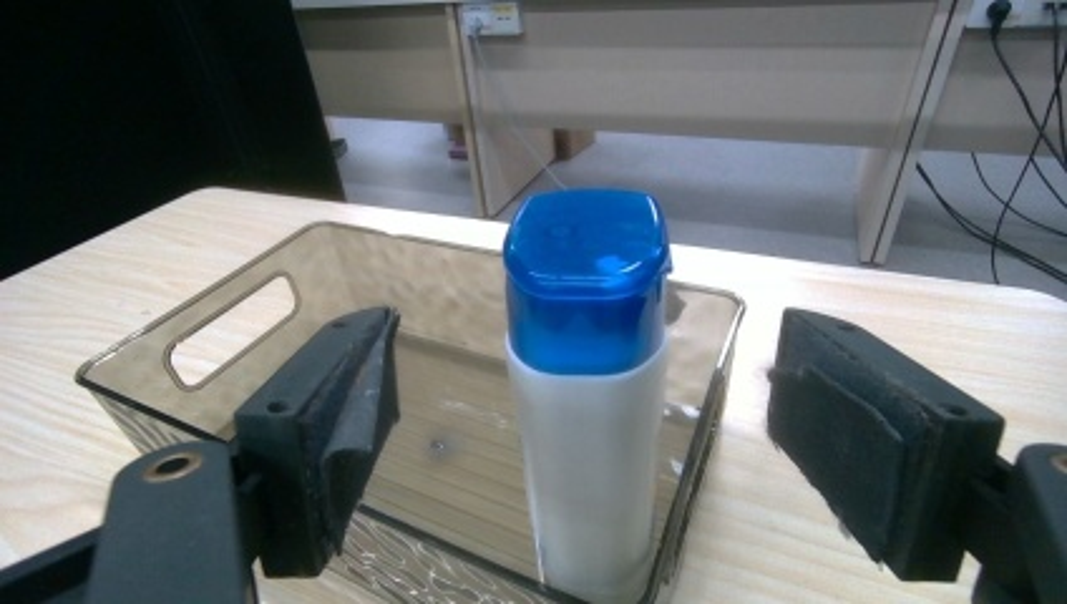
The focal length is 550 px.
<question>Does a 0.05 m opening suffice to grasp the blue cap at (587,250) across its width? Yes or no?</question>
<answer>yes</answer>
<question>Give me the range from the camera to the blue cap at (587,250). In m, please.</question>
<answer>0.100 m</answer>
